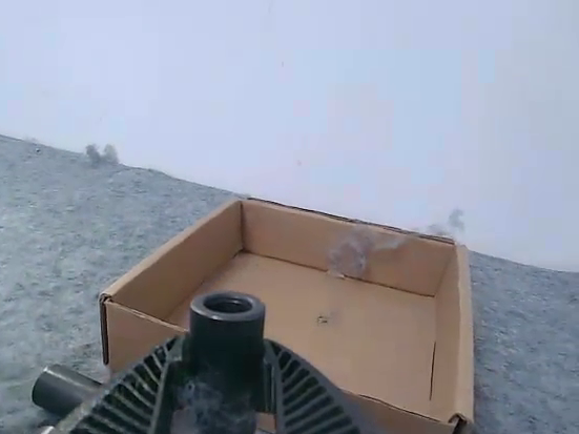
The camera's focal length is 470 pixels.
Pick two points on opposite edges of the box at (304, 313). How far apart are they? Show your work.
Physical size ≈ 17.1 cm
Opposite edges: (147, 258), (472, 373)
Size in pixels = √((472 − 147)² + (373 − 258)²) = 345 px
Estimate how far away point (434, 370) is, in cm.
26.1
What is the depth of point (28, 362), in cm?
23.2
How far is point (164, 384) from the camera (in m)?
0.105
